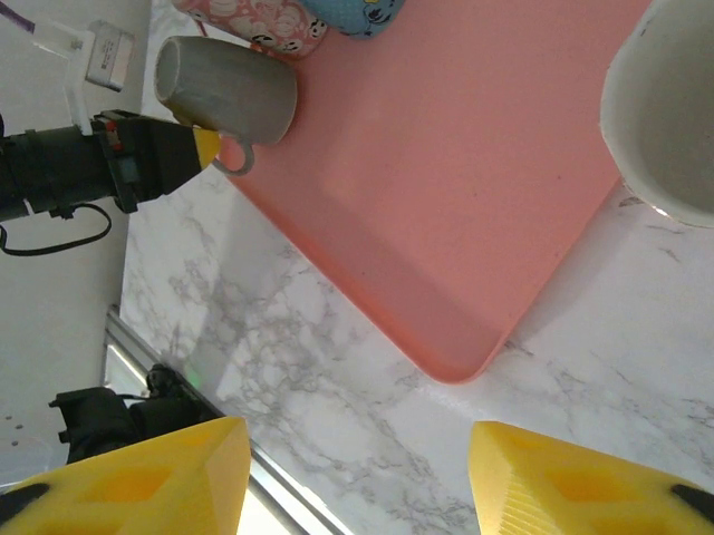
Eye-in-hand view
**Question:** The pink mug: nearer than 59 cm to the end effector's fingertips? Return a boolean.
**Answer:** true

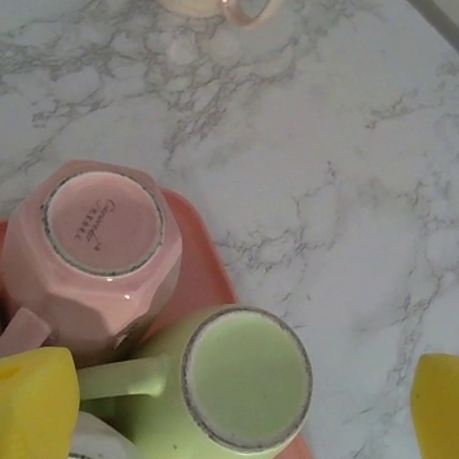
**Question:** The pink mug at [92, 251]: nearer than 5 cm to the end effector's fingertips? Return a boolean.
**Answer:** false

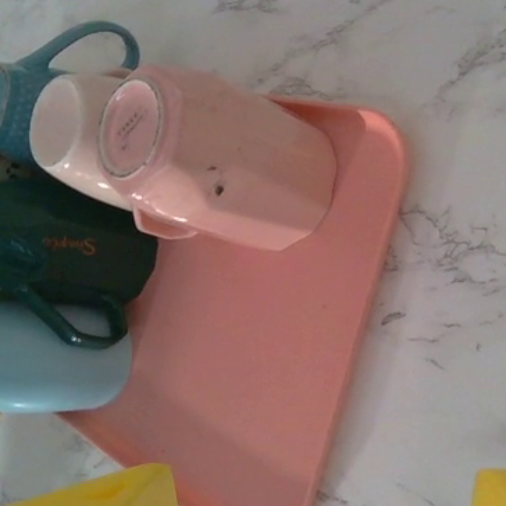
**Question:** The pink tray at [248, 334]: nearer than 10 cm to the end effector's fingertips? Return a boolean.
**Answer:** false

